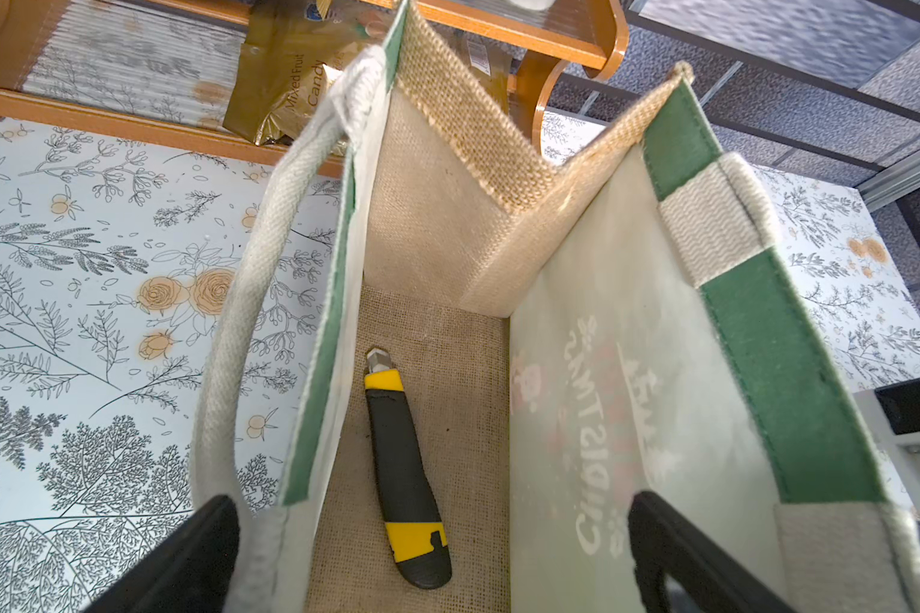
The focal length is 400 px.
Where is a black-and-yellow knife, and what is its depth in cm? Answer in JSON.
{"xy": [416, 533], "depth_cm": 27.5}
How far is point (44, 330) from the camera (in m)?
0.282
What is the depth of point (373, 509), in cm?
28.1
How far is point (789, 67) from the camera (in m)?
0.518
